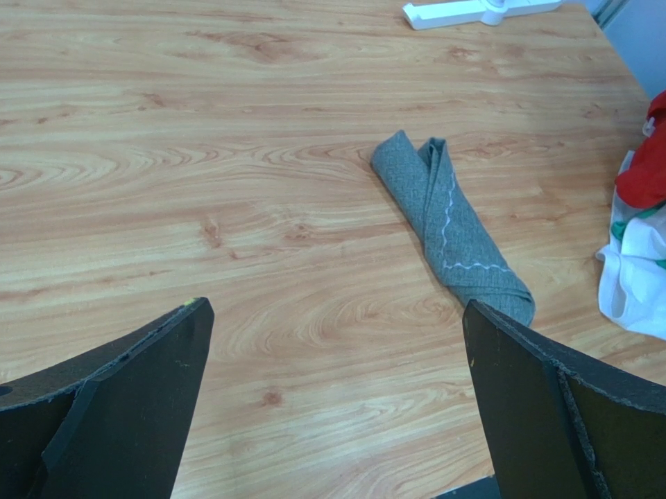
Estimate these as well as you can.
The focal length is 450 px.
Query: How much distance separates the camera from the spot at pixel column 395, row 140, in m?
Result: 0.508 meters.
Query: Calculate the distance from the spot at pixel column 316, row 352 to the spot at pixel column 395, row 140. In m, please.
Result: 0.251 meters.
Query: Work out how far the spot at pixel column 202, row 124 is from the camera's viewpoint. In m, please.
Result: 0.507 meters.
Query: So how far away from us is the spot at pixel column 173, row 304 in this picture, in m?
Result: 0.408 meters.
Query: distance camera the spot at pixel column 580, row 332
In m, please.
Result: 0.510 meters.
